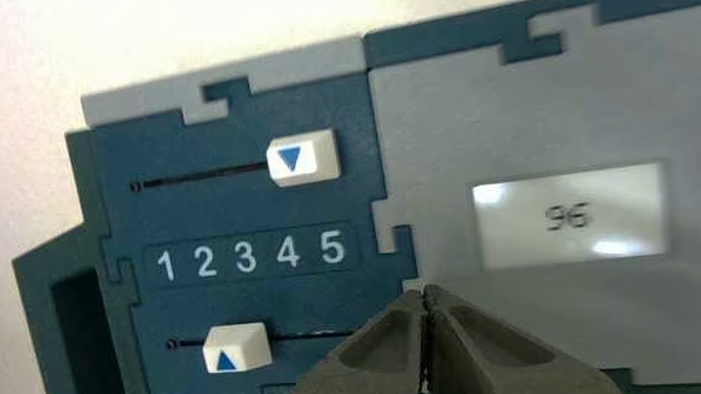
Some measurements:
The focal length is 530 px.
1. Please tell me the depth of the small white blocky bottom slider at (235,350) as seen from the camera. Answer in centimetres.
About 15.9 cm
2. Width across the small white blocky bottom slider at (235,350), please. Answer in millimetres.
About 20 mm
